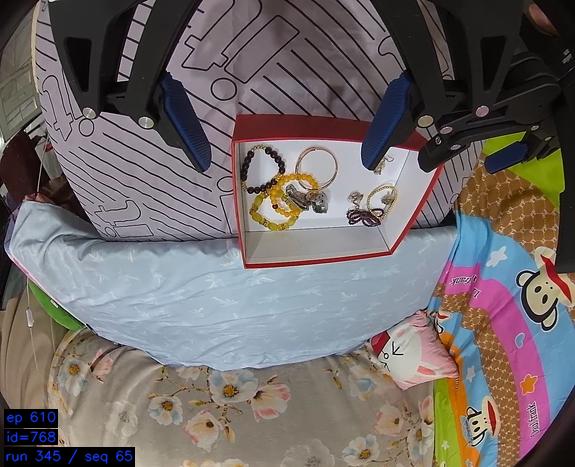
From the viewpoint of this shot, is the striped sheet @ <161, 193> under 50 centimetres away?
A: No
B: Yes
B
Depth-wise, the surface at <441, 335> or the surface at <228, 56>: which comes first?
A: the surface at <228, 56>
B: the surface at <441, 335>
A
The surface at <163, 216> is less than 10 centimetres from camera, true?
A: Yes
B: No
B
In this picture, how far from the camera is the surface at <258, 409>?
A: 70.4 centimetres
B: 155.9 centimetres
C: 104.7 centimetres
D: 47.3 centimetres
A
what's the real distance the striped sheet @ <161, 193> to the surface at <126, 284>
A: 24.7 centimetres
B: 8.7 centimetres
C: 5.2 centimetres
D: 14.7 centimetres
A
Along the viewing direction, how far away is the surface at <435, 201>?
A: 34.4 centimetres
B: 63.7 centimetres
A
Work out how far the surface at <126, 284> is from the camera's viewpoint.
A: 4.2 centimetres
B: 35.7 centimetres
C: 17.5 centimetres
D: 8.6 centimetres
B
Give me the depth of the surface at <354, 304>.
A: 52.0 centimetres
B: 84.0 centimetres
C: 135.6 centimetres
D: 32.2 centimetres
A
